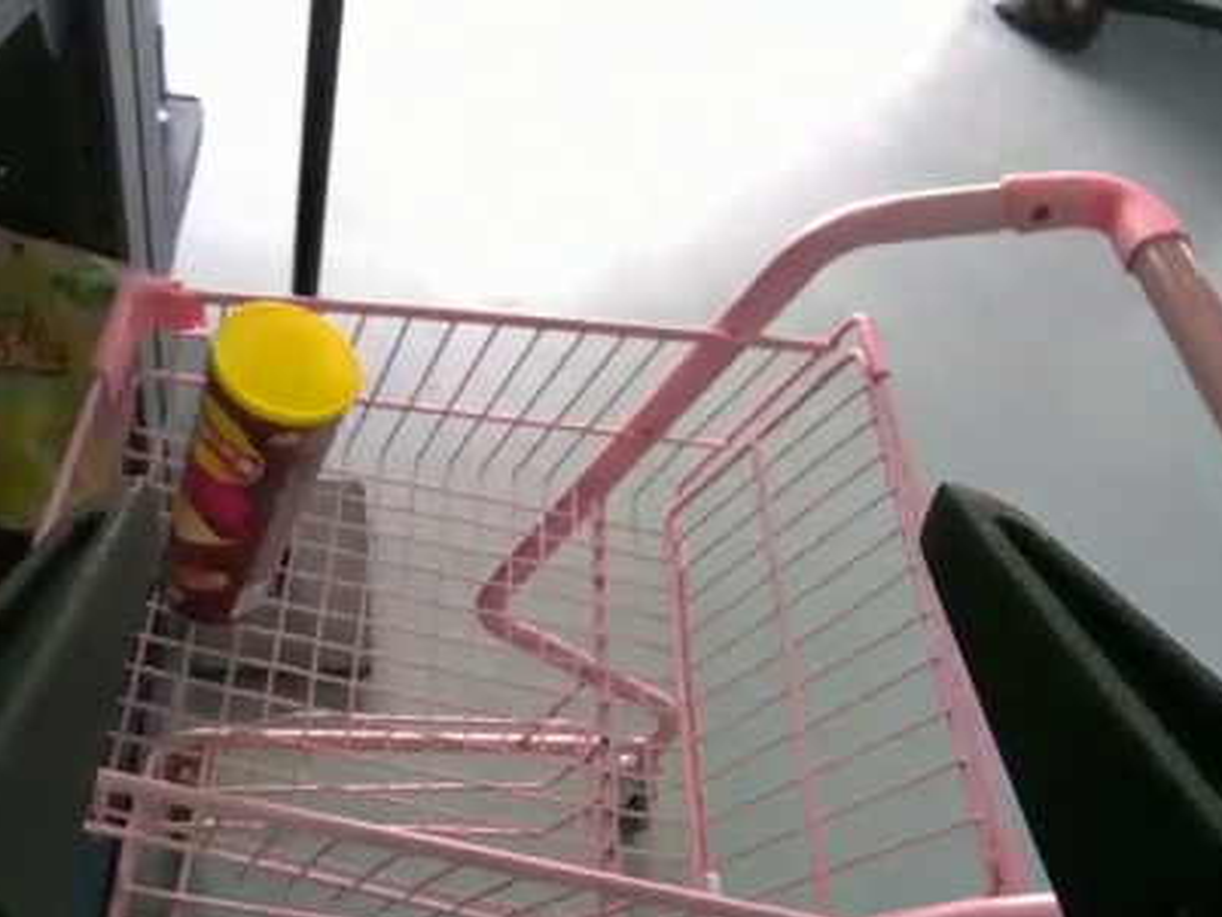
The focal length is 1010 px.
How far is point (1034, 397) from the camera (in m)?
1.917
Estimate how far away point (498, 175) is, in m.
1.948
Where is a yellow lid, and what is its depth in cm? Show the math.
Position in the image: (284, 354)
Edges: (221, 323), (348, 407)
Apparent size = √((348 − 221)² + (407 − 323)²) = 152 px
Real size ≈ 6.9 cm
Depth = focal length × real size ÷ apparent size = 1010 × 6.9 ÷ 152 = 45.8 cm
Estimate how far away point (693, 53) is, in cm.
229.8
